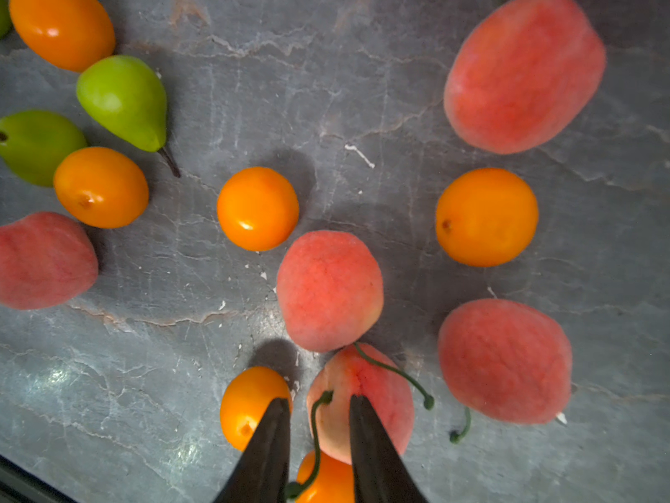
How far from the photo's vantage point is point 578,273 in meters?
0.123

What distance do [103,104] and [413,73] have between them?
12.4cm

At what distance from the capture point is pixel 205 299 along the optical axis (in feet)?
0.463

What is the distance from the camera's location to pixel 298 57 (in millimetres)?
121

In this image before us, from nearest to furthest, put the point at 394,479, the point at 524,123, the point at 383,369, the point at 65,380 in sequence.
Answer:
the point at 394,479
the point at 524,123
the point at 383,369
the point at 65,380

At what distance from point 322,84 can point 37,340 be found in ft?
0.683

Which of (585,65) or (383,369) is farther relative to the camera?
(383,369)

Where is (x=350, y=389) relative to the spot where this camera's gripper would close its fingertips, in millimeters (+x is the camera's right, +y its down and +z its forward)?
(10, -3, 10)

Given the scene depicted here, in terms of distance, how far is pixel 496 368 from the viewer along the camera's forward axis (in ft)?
0.316

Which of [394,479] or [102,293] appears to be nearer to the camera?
[394,479]

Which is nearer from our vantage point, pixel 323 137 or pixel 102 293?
pixel 323 137

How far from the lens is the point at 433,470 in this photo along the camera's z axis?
142 millimetres

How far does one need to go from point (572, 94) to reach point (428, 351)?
4.00 inches

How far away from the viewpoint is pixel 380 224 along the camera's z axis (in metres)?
0.128

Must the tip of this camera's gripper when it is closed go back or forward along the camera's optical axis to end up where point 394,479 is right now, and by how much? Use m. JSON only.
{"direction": "back", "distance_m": 0.033}

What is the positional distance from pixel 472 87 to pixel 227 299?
0.130 metres

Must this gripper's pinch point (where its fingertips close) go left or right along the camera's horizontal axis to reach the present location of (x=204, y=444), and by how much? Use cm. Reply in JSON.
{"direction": "left", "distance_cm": 6.8}

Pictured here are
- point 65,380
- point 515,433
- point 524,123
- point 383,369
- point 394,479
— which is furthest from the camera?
point 65,380

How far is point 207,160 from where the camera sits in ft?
0.430

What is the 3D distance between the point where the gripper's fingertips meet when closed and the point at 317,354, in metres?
0.045

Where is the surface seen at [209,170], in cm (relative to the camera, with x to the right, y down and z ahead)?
(-6.1, -3.6, 13.2)

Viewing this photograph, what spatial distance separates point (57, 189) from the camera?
0.109 metres

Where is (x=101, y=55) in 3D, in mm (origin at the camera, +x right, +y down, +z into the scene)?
(-102, -80, 116)

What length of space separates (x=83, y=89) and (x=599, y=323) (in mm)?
227

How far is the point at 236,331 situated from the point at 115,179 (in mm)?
83

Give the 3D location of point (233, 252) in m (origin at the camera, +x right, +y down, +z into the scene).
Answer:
(-0.051, 0.000, 0.136)

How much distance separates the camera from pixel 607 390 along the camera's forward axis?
129 millimetres
